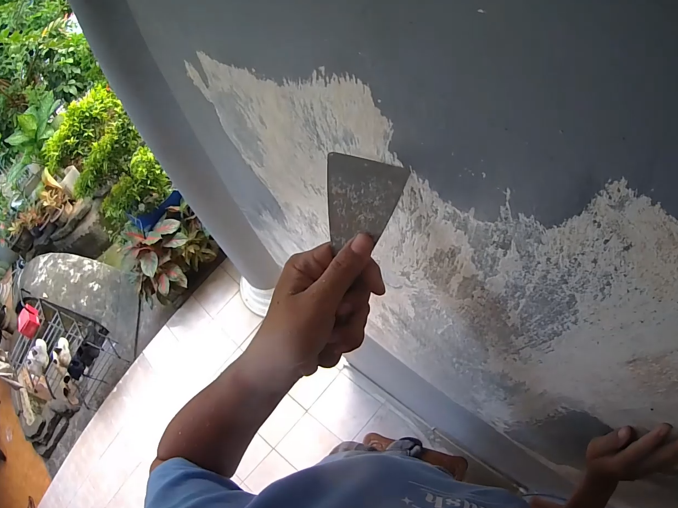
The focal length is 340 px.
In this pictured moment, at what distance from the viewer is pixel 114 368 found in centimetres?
181.0

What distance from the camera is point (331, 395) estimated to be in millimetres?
1686

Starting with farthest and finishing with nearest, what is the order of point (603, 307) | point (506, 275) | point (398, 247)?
1. point (398, 247)
2. point (506, 275)
3. point (603, 307)

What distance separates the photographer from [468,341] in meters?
0.35

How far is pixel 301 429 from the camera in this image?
1.60 m

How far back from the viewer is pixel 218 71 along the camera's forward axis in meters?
0.29

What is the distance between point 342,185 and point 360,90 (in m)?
0.07

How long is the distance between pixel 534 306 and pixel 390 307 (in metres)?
0.26

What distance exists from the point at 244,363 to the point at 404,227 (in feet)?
0.55

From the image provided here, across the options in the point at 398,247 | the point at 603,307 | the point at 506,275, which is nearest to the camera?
the point at 603,307

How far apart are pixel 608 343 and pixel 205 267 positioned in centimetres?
219.1

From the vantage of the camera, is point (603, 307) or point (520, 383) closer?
point (603, 307)

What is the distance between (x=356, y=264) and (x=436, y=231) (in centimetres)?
6.6

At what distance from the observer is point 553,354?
0.24 m

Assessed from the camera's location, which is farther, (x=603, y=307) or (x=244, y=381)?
(x=244, y=381)

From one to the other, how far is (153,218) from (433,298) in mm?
1950

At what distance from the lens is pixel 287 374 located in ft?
0.78

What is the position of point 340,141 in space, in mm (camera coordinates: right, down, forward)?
(0, -85, 244)

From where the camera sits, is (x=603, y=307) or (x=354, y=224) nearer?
(x=603, y=307)

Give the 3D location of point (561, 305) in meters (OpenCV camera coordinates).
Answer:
(0.150, 0.035, 0.191)

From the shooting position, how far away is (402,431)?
1495 millimetres

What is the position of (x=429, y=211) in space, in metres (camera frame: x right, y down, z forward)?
(0.063, -0.030, 0.230)

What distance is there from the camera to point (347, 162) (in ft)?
0.75
